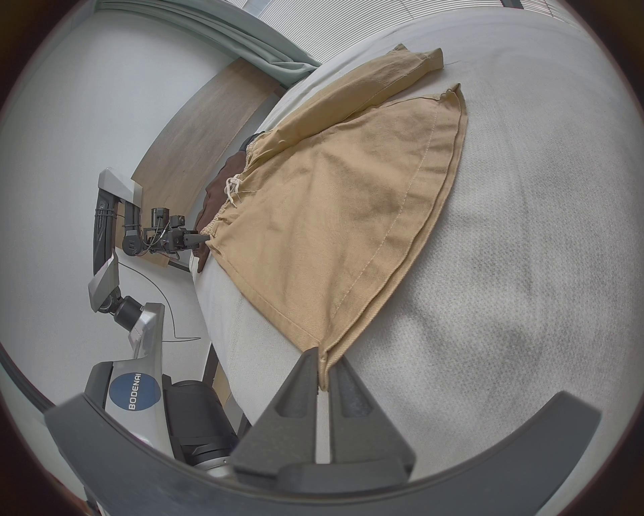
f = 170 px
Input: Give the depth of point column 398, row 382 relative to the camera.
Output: 70 mm.
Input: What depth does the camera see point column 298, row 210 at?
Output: 174 mm.
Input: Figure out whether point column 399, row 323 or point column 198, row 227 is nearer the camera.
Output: Point column 399, row 323.
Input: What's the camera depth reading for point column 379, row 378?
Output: 78 mm.
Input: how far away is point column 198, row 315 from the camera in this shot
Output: 988 mm.
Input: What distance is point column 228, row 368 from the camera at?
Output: 181 mm.
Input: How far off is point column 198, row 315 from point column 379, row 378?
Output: 1283 mm.
